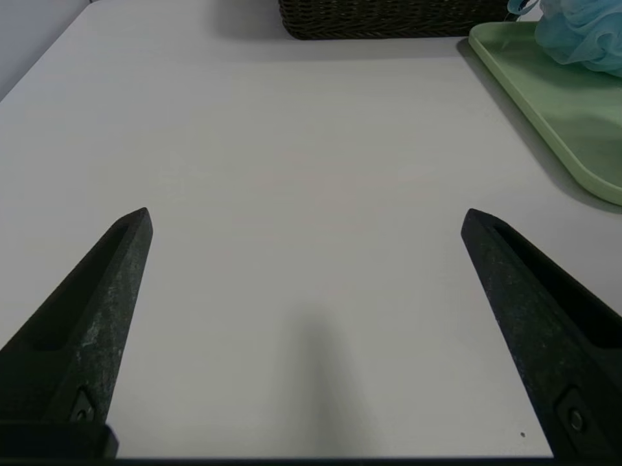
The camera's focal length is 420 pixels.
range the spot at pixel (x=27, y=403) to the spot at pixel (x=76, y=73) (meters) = 0.40
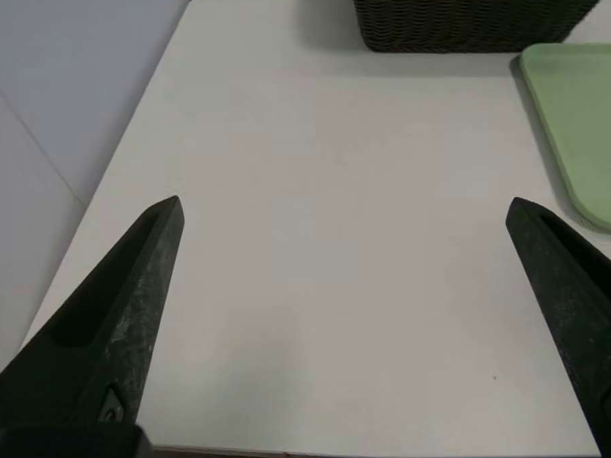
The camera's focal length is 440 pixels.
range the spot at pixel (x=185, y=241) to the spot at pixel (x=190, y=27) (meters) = 0.36
